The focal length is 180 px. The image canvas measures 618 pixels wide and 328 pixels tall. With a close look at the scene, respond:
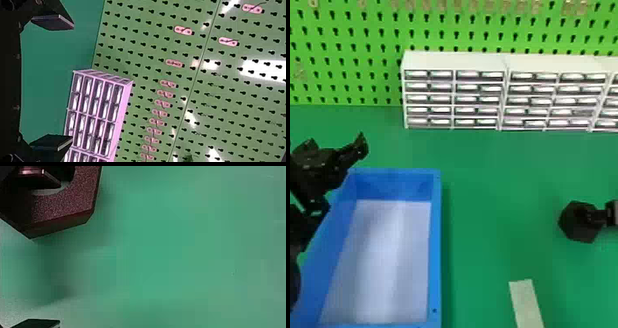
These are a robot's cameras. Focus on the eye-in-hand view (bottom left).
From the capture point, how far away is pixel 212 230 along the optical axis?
26.4cm

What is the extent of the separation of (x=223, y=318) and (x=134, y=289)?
0.495 ft

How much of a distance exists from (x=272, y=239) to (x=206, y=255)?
0.514ft

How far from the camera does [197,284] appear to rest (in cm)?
24.9

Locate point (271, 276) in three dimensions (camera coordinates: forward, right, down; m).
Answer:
(0.309, 0.230, 0.052)

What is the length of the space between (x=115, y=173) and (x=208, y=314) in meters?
0.232

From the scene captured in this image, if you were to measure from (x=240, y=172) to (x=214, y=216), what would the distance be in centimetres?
9.7

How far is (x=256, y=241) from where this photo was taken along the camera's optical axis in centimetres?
29.9

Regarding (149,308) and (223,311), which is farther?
(223,311)

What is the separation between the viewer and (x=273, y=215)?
1.046 ft

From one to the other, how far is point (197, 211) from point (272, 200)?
173mm

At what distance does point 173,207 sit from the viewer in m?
0.243

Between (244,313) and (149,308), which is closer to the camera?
(149,308)

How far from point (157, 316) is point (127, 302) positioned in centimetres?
4.6

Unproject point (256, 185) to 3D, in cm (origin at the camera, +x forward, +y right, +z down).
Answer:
(30.5, 19.6, -10.6)

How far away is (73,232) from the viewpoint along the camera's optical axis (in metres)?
0.201

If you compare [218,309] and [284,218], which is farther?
[284,218]

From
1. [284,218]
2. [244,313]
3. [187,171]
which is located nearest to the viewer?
[187,171]

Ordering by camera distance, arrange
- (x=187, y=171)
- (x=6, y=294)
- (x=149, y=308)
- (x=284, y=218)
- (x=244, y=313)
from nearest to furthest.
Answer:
(x=6, y=294) < (x=149, y=308) < (x=187, y=171) < (x=244, y=313) < (x=284, y=218)

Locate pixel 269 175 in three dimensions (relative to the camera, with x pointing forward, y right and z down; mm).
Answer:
(319, 230, -131)

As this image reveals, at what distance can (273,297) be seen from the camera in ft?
1.014

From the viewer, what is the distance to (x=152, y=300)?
8.88 inches

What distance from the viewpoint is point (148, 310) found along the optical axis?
0.223 metres
